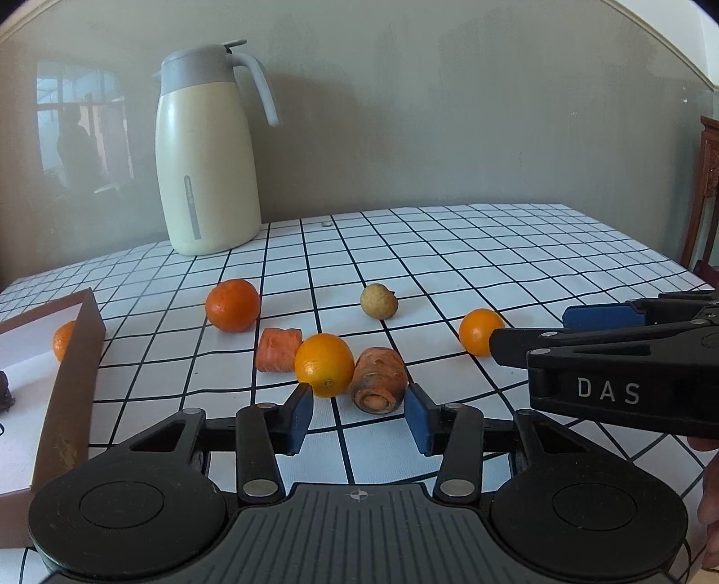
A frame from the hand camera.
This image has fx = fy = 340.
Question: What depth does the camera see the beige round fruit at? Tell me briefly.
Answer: Roughly 9.7 inches.

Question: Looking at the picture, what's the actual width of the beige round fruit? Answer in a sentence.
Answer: I'd estimate 1.1 inches.

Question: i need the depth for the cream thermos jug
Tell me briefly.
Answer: Approximately 13.1 inches.

